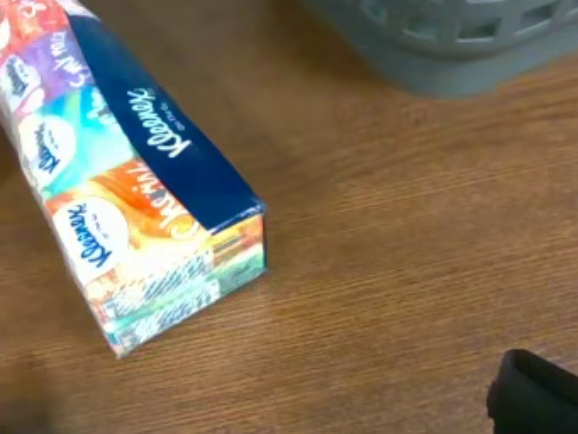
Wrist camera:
**Question:** In three-dimensional space, how far apart are the point at (497, 50) and the point at (380, 372)?
A) 114mm B) 176mm
**Answer:** B

**Question:** Estimate the camera's range to the point at (533, 165).
A) 481mm B) 284mm
**Answer:** B

**Question:** Estimate the camera's range to the point at (424, 339).
A) 133mm B) 230mm
**Answer:** B

**Question:** What distance is there between the point at (509, 122) and the point at (526, 100)?
A) 45mm B) 21mm
**Answer:** B

**Question:** What is the direct line distance between the point at (424, 339) and the point at (533, 165)?
A) 24mm B) 41mm C) 113mm D) 68mm
**Answer:** C

